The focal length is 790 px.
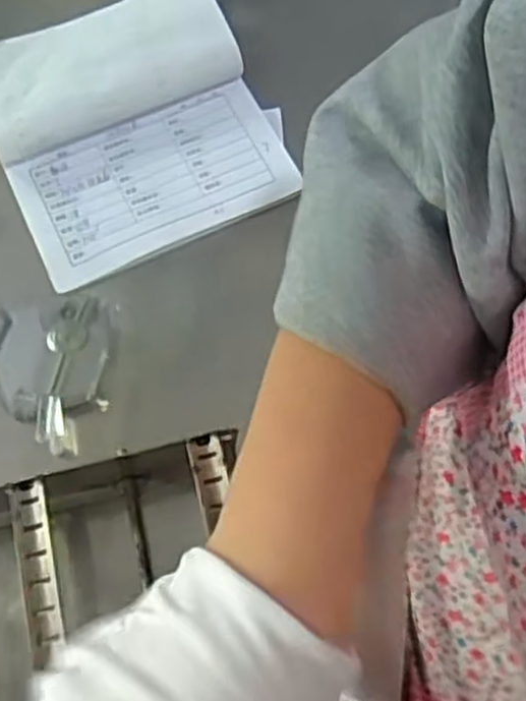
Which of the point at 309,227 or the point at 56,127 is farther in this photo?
the point at 56,127

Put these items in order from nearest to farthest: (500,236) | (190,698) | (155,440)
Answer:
1. (190,698)
2. (500,236)
3. (155,440)

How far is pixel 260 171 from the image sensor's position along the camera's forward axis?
0.518m

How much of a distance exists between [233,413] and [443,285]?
0.676 feet

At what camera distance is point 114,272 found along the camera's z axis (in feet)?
1.628

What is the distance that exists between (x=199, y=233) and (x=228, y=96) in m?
0.108

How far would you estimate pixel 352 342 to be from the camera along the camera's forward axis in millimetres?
294

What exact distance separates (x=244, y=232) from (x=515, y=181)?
0.272 m

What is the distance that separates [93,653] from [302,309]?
0.136m

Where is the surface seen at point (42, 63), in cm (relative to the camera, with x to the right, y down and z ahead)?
(-14.8, -19.1, 50.8)

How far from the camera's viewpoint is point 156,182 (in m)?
0.513

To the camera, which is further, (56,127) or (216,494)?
(56,127)

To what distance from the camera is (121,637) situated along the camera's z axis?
0.856 feet

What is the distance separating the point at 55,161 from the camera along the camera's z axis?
0.515 meters

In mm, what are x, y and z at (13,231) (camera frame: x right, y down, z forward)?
(-162, -78, 508)

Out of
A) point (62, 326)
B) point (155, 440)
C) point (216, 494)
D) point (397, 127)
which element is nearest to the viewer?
point (397, 127)

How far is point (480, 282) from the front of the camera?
11.51 inches

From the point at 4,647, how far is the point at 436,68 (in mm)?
349

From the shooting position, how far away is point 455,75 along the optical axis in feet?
0.880

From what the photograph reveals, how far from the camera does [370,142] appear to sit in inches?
12.87

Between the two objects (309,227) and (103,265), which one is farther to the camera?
(103,265)

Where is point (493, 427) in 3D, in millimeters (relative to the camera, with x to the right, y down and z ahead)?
(89, 29, 310)

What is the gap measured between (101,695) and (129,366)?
25.6cm
